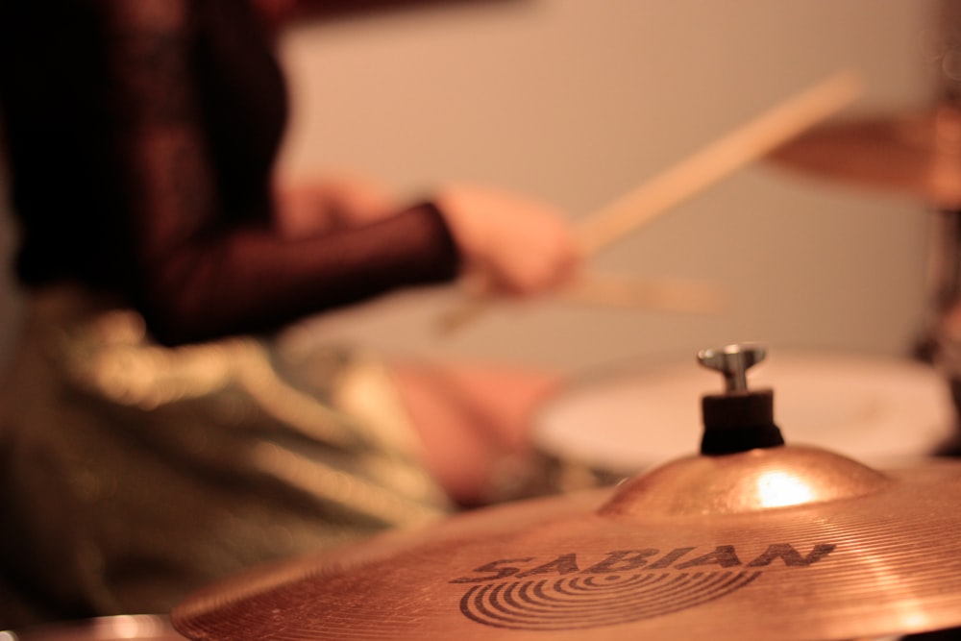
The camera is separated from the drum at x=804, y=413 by 49.8 inches.
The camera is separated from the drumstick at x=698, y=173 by 52.4 inches.
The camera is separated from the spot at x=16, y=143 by 48.4 inches.
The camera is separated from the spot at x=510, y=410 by 62.9 inches.
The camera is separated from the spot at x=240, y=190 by 49.2 inches.
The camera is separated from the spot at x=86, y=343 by 48.2 inches.
